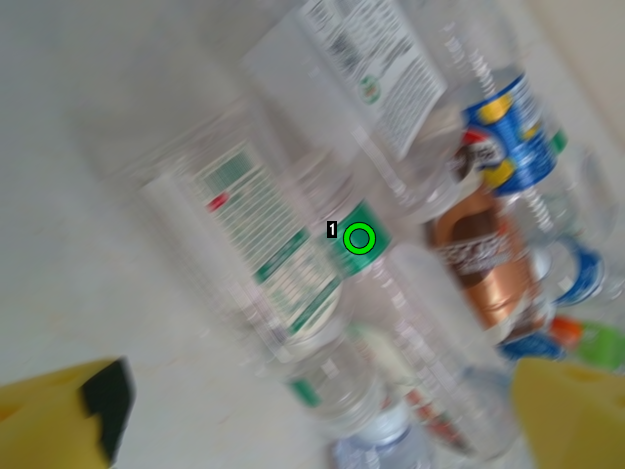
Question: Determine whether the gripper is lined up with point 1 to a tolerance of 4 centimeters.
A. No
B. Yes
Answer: B

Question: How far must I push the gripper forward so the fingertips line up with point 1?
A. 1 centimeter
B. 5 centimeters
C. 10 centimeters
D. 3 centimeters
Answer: C

